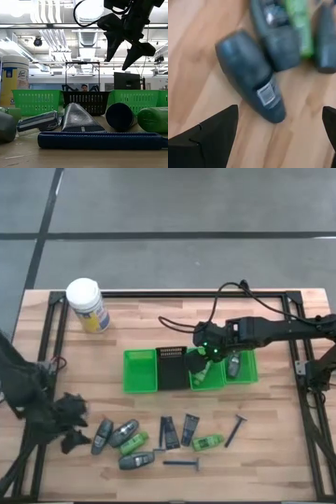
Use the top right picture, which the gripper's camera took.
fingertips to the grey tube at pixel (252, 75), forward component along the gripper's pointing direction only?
4.4 centimetres.

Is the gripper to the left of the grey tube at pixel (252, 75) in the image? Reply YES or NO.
NO.

